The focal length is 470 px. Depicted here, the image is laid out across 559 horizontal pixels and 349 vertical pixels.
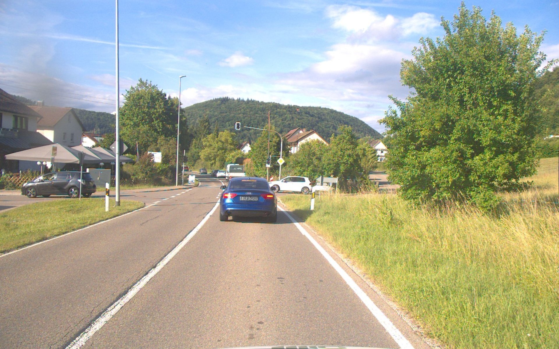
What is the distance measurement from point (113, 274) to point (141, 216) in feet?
31.8

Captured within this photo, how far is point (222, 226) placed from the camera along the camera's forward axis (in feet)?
43.5

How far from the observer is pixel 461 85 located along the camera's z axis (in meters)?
14.4

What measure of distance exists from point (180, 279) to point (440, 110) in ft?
34.1

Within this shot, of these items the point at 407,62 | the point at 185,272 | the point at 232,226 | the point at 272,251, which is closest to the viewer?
the point at 185,272

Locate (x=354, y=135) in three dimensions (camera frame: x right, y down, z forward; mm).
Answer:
(7105, -3448, 47617)

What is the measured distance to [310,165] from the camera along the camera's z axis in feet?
153

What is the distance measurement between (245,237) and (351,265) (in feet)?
12.3

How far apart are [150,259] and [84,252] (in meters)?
1.70

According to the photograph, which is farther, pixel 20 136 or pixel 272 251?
pixel 20 136

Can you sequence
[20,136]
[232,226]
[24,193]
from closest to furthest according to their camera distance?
[232,226], [24,193], [20,136]

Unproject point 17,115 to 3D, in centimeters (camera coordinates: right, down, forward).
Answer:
(-2916, -584, 5143)

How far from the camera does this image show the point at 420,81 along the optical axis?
1577 cm

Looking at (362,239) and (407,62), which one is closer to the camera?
(362,239)

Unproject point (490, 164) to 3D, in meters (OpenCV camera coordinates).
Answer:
(5.83, -0.20, 13.32)

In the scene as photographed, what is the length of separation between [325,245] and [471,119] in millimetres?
6285

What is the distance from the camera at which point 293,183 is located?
40.7 metres

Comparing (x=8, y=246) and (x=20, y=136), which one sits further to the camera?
(x=20, y=136)

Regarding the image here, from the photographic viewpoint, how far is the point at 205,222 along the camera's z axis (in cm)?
1431

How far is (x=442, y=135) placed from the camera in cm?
1428

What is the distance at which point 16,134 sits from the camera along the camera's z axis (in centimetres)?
4875

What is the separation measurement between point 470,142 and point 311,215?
18.0 ft

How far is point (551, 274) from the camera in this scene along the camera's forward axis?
6348 mm
